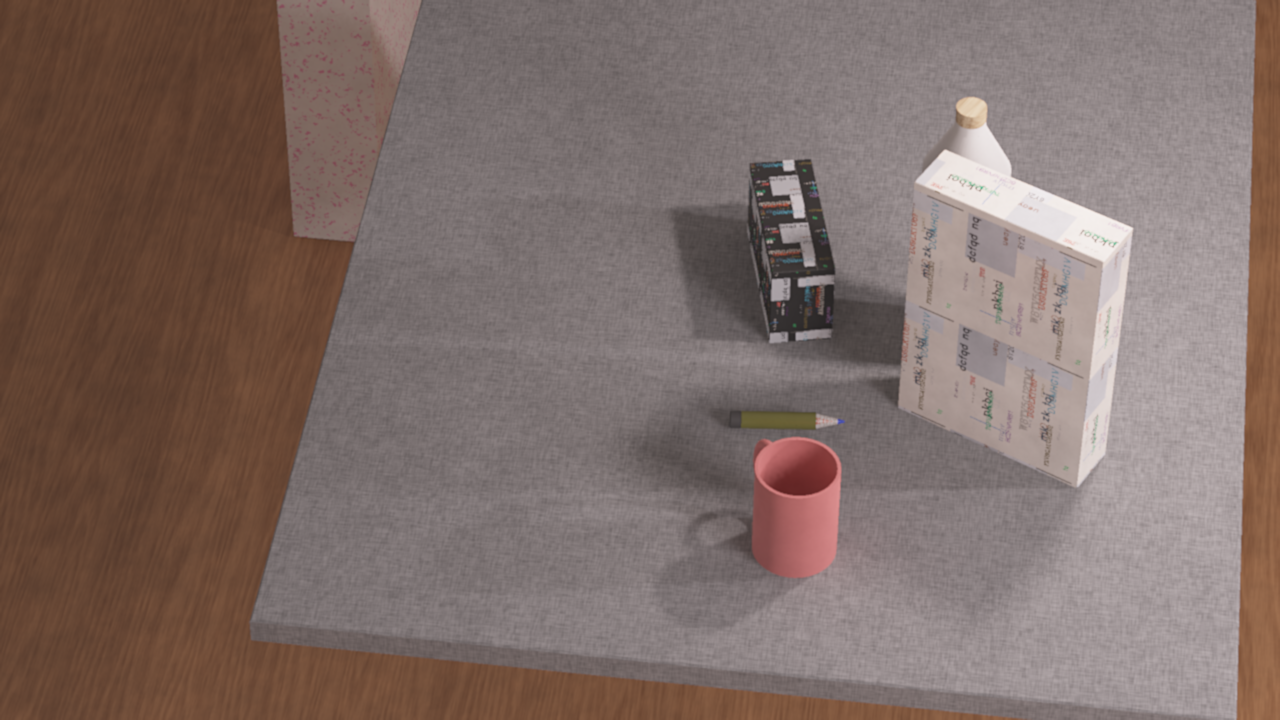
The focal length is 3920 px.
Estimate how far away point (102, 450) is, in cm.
497.6
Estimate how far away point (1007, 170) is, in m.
3.89
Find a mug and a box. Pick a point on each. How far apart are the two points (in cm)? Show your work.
Mug: pixel (795, 506), depth ≈ 374.3 cm
Box: pixel (791, 251), depth ≈ 400.8 cm
Offset across the image ≈ 25.1 cm
Depth offset = 400.8 - 374.3 = 26.5 cm
Distance = √(offset across the image² + depth offset²) = √(25.1² + 26.5²) = 36.5 cm
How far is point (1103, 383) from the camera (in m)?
3.84
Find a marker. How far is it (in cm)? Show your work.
Position in the image: (780, 420)
Edges: (730, 419), (844, 421)
Size in the image = √((844 - 730)² + (421 - 419)²) = 114 px
Actual size ≈ 11.5 cm
Distance from the camera = focal length · actual size / size in the image = 3920 · 11.5 / 114 = 395.4 cm
